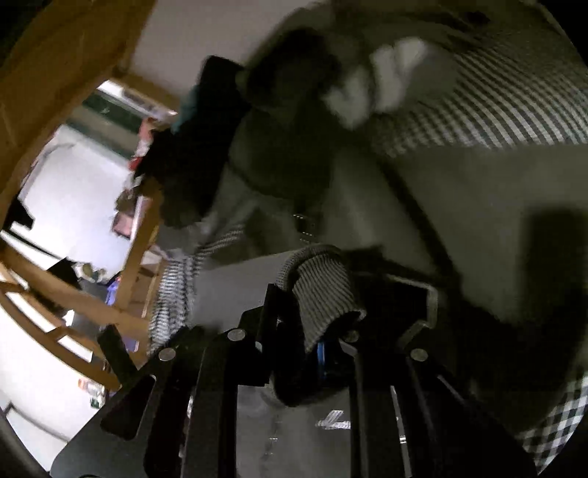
| farther-by point (x=350, y=212) vs point (x=470, y=238) | 0.11 meters. |
| farther of point (x=318, y=213) and point (x=453, y=160) | Point (x=318, y=213). |
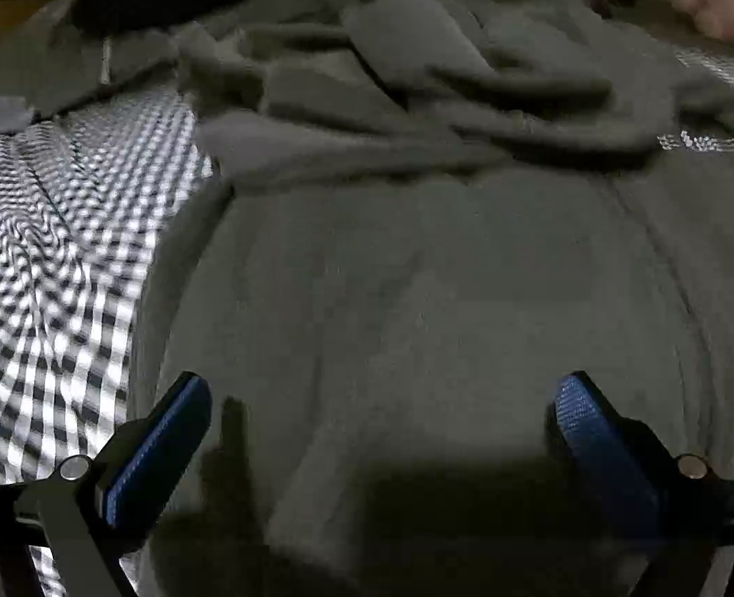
| farther-by point (x=158, y=79) vs point (x=626, y=161) | 0.25 meters. |
| farther of point (x=728, y=182) and point (x=249, y=322) | Point (x=728, y=182). |
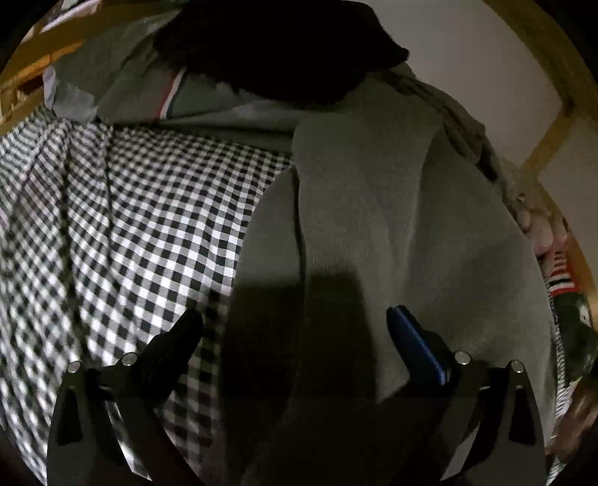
| farther of point (x=203, y=233) and point (x=289, y=141) | Point (x=289, y=141). |
